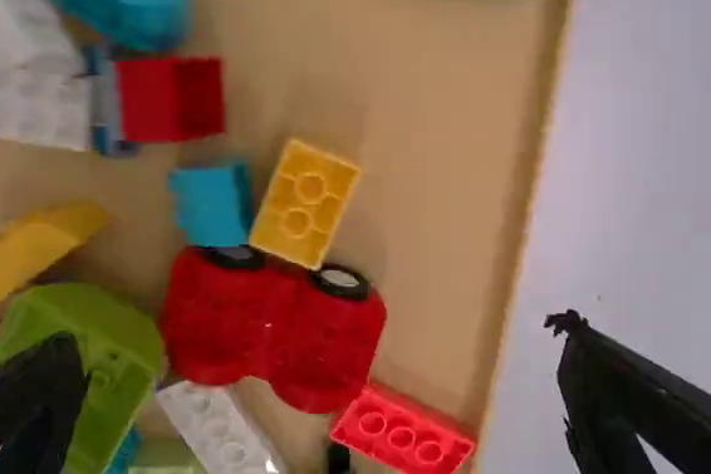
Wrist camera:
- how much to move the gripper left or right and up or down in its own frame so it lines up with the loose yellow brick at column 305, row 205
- It's 0.6cm to the left and 2.6cm down.
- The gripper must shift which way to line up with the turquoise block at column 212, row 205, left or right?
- Confirmed: left.
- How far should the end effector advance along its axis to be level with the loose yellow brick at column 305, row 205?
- It's 10.6cm.
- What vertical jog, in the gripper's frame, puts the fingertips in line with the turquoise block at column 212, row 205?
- Move the gripper 2.6cm down.
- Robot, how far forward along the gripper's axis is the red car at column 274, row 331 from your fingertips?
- About 9.1cm, forward only.
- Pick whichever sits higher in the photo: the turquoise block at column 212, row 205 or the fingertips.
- The turquoise block at column 212, row 205 is higher in the photo.
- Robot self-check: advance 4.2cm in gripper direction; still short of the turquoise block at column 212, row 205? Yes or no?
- yes
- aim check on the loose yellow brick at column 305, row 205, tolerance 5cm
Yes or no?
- yes
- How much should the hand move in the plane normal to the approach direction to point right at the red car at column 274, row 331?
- Move 2.0cm to the left and 8.0cm down.
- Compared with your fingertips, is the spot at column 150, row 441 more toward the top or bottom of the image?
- The spot at column 150, row 441 is nearer the bottom of the image than the fingertips.
